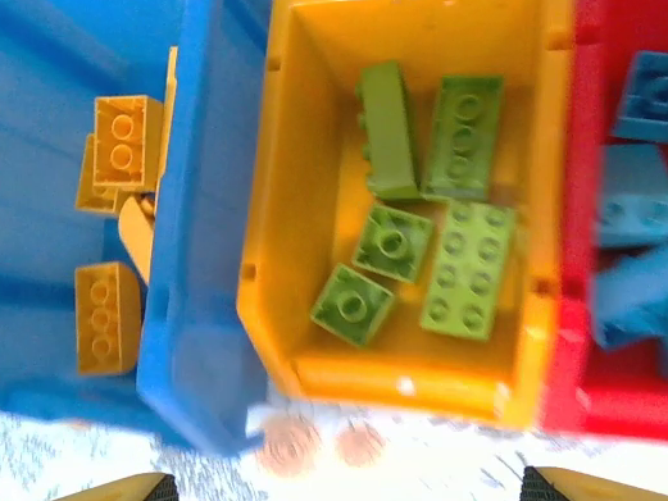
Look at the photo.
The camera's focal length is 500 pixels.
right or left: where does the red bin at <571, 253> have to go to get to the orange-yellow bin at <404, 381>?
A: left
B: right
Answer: A
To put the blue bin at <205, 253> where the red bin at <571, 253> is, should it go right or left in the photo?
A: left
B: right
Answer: B
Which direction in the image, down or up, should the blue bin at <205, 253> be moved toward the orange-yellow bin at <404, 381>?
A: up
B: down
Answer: B
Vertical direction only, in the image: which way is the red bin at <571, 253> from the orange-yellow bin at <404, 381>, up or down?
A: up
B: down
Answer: A
